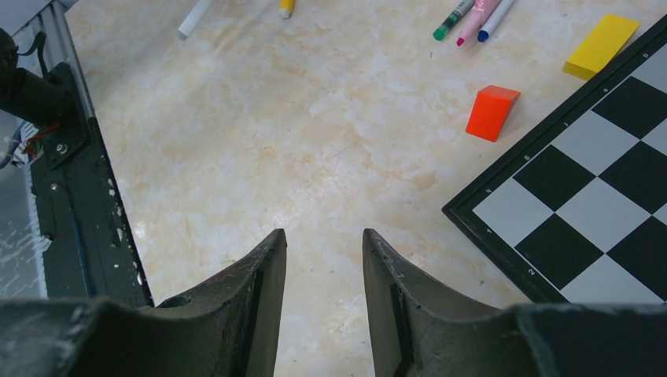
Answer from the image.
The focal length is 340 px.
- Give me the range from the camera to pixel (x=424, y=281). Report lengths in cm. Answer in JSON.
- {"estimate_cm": 9.0}
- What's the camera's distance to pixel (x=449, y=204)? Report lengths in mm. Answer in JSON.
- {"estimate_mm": 246}
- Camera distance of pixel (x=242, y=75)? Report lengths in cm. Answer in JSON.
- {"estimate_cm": 39.6}
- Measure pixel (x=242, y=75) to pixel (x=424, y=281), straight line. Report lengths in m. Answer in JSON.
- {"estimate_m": 0.369}
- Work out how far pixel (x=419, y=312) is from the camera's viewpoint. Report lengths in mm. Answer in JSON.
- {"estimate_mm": 64}
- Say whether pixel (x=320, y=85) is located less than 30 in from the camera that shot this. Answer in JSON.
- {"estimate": true}
